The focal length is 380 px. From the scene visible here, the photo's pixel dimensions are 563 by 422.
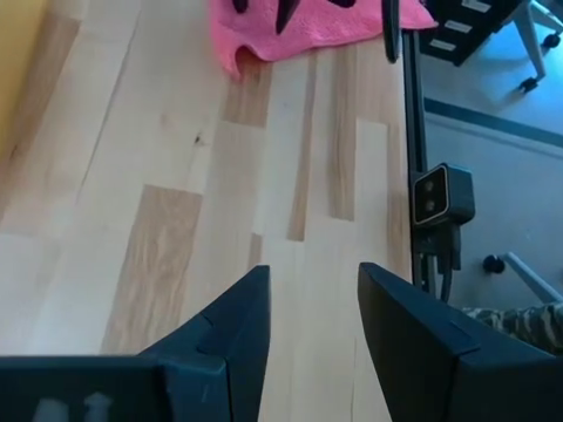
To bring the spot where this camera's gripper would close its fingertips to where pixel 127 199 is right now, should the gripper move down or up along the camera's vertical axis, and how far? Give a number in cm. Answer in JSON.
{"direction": "up", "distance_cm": 2.9}

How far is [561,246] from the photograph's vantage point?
141.6 cm

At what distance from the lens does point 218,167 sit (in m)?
0.318

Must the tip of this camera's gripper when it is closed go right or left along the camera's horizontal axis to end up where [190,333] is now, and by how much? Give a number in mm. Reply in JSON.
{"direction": "left", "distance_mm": 25}

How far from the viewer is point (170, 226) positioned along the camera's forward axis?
290mm

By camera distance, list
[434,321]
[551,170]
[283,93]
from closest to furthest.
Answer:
1. [434,321]
2. [283,93]
3. [551,170]

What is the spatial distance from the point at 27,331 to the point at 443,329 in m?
0.267

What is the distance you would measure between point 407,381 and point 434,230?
26.2 centimetres

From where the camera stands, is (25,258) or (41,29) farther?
(41,29)

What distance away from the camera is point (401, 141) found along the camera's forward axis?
375mm

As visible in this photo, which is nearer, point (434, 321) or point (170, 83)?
point (434, 321)

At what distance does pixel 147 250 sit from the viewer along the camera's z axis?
279 mm

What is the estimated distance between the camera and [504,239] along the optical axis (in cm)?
136.6

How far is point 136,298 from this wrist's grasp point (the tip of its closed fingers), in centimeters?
19.6

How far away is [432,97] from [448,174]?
1395mm

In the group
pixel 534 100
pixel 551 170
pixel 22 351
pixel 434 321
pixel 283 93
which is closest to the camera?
pixel 434 321

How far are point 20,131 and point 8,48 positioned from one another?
0.194 ft

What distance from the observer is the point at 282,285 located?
294 mm

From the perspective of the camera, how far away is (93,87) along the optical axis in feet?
1.039

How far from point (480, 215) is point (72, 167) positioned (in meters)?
1.405

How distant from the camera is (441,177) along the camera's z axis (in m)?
0.308

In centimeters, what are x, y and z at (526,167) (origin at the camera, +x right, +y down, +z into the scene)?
(98.1, -17.6, 152.3)

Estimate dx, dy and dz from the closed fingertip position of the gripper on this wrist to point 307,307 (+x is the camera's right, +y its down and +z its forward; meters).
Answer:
(0.011, 0.054, 0.183)

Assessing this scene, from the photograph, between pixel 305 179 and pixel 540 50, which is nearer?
pixel 305 179

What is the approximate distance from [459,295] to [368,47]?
1.067 metres

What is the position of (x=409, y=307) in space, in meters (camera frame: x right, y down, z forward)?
(0.026, 0.019, 0.076)

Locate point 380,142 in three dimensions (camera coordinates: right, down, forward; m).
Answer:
(0.096, -0.066, 0.369)
